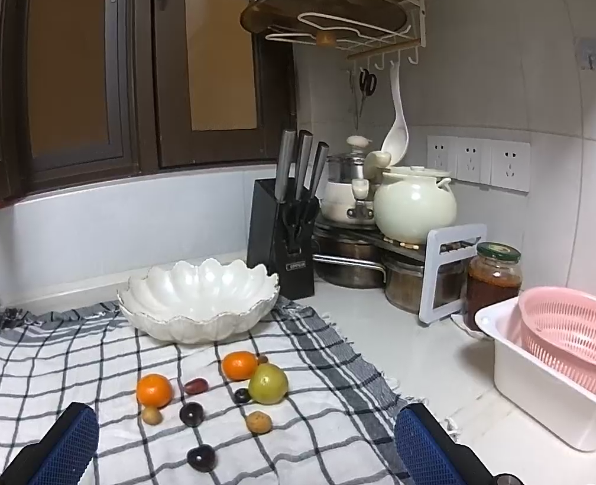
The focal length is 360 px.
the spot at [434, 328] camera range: 0.598 m
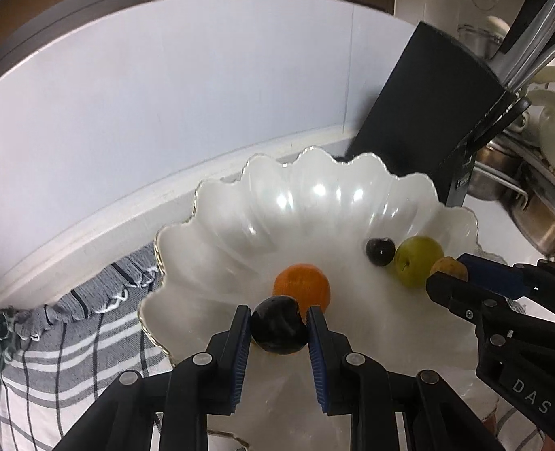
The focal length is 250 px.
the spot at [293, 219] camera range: 0.255 m
